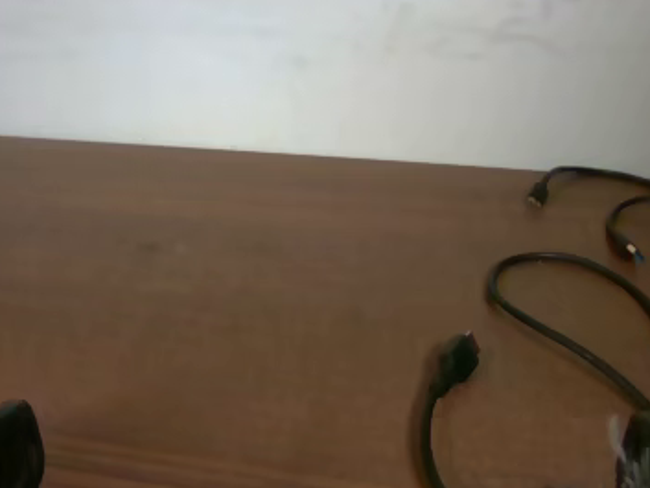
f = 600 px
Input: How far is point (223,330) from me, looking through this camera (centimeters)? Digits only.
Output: 38.8
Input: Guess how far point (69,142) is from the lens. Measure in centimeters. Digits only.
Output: 64.8
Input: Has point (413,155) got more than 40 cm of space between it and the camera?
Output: Yep
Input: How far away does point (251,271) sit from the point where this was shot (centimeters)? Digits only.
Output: 44.7
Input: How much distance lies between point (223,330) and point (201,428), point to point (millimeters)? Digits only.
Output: 80
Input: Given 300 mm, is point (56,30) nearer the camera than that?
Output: Nope
